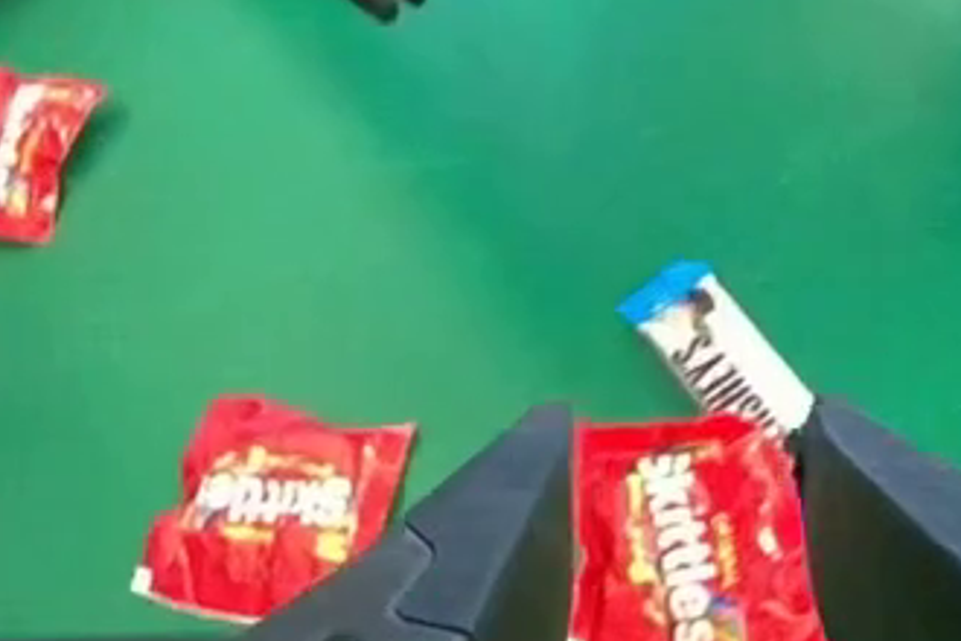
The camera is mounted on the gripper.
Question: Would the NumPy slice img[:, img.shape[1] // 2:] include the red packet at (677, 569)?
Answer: Yes.

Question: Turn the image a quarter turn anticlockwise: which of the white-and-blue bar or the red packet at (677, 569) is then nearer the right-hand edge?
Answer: The red packet.

